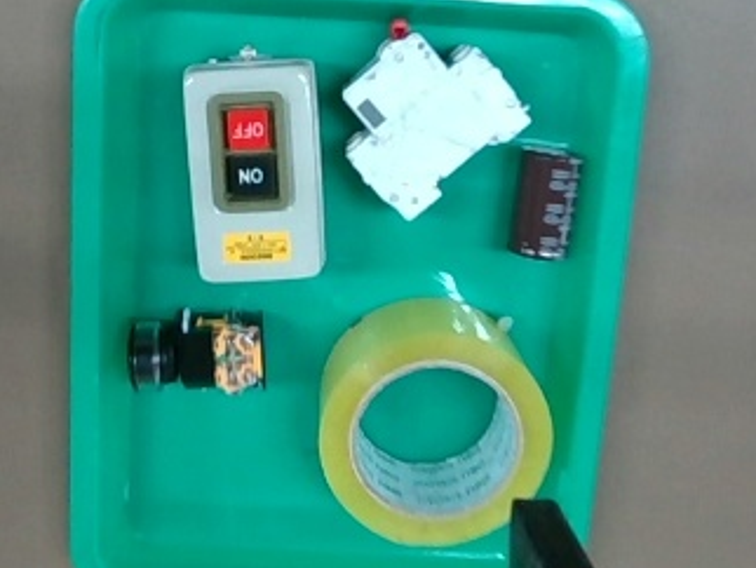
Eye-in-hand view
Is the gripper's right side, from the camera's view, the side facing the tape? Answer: Yes.
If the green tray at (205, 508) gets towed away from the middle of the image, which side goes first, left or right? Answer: Left.
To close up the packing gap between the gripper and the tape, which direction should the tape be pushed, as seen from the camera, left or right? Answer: Left.
